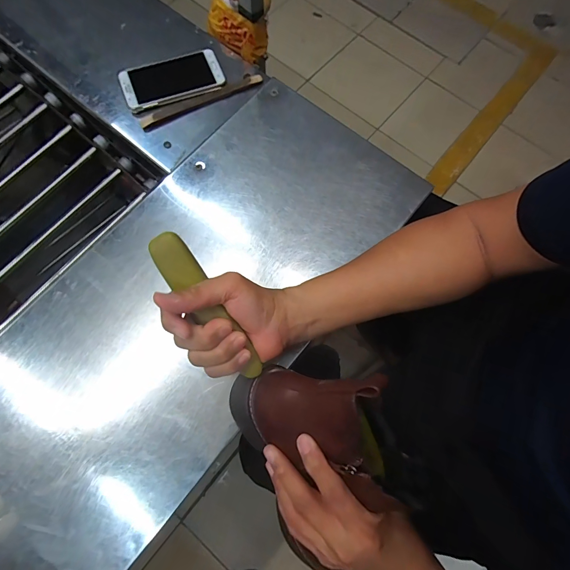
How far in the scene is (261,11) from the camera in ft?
1.62

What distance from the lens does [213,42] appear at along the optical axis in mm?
524

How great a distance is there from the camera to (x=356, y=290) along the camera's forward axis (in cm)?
32.0

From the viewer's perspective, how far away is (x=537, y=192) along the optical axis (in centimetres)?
25.8

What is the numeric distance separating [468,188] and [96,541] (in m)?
1.51

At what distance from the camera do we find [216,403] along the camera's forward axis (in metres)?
0.37

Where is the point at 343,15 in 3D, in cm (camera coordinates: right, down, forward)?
(27.5, -127.8, 151.8)

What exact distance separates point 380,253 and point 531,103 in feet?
6.22

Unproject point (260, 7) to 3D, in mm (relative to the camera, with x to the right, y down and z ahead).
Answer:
(-37, -426, 493)

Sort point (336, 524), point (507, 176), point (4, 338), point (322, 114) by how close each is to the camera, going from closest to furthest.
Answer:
point (336, 524) → point (4, 338) → point (322, 114) → point (507, 176)

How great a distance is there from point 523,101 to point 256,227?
186.3 centimetres

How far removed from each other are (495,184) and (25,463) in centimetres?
158.8

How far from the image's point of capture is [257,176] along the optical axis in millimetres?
455

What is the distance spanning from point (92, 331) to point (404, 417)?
420 millimetres

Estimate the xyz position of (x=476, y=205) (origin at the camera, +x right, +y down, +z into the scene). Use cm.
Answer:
(19.4, -8.1, 32.4)

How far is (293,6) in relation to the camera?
1517 mm

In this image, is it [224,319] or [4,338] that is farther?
[4,338]

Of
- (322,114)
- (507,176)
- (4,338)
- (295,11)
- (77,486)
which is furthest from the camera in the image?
(295,11)

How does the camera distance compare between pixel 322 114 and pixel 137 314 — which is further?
pixel 322 114

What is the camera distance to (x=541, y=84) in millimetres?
1582

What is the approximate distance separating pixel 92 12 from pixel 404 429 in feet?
2.62

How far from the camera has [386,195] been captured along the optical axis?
1.476ft

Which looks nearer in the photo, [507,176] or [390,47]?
[507,176]
